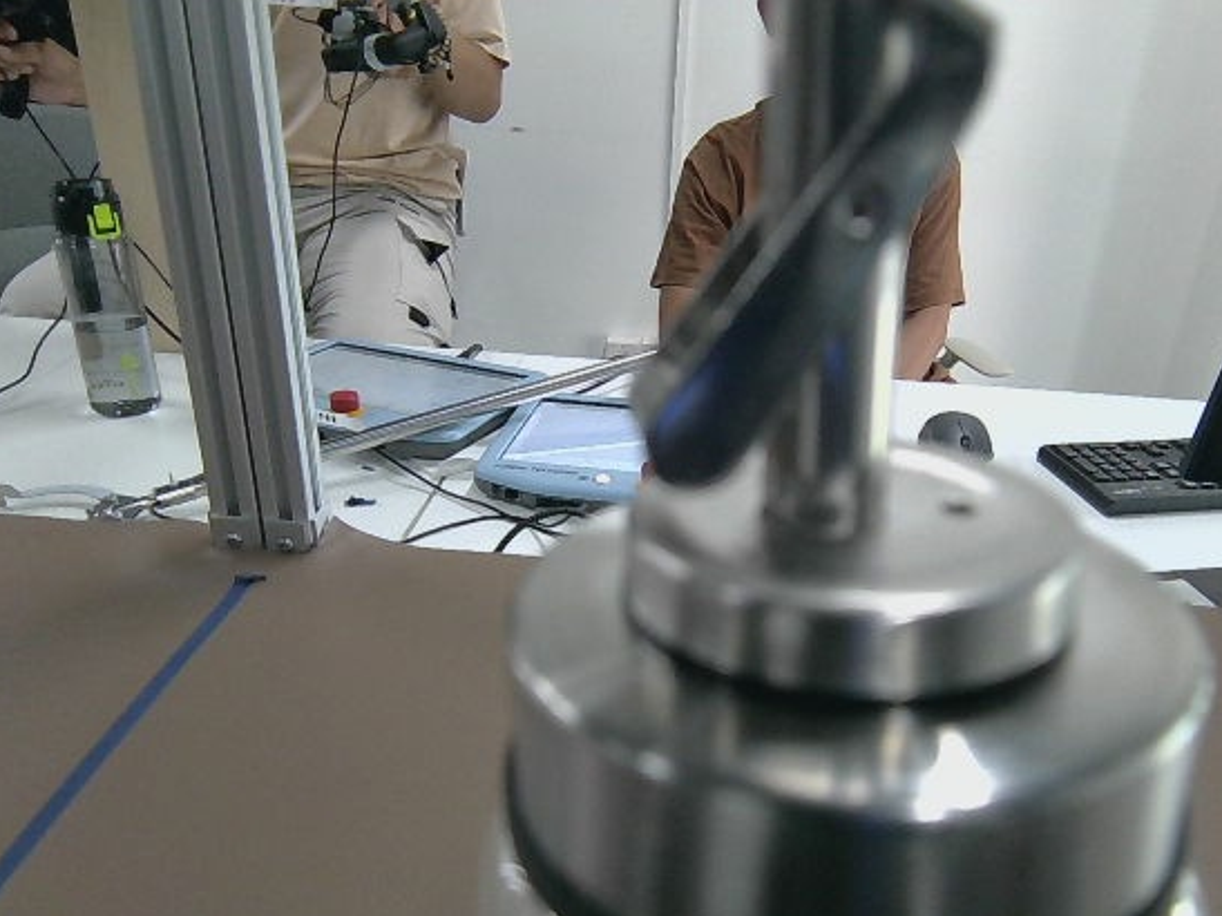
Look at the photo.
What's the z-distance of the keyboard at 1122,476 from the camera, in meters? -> 1.030
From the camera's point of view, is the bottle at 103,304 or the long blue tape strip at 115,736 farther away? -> bottle
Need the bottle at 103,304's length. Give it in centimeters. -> 23.4
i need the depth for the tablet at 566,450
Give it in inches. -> 39.0
